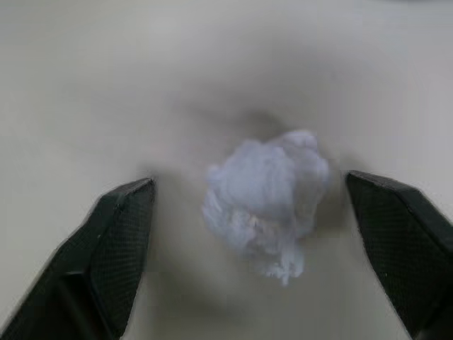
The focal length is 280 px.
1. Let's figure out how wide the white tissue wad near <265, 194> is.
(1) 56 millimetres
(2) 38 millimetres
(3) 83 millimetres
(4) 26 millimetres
(2)
